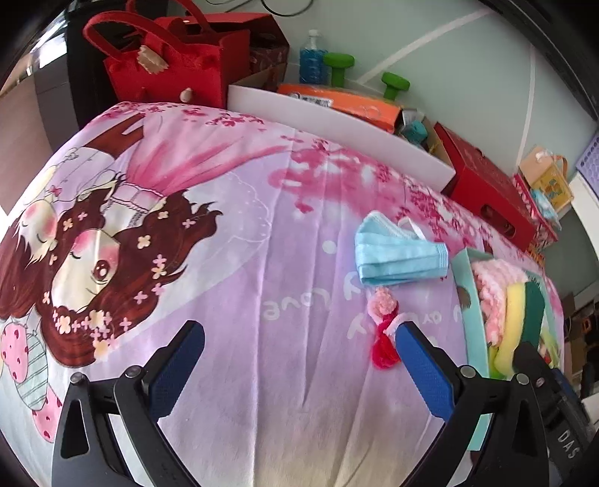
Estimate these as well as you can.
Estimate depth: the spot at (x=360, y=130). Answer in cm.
Roughly 30.0 centimetres from the viewpoint.
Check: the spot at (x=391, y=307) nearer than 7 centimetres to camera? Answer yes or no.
no
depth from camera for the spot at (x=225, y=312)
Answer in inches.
5.9 inches or so.
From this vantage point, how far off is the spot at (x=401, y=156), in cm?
The spot at (x=401, y=156) sits about 31.0 centimetres away.
